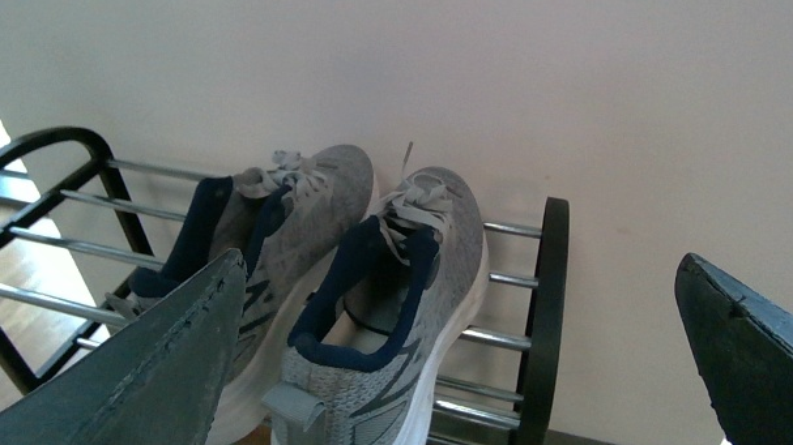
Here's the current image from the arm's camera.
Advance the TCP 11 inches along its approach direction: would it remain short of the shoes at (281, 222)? no
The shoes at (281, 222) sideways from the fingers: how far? left by 0.093 meters
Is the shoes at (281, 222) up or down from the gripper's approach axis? down
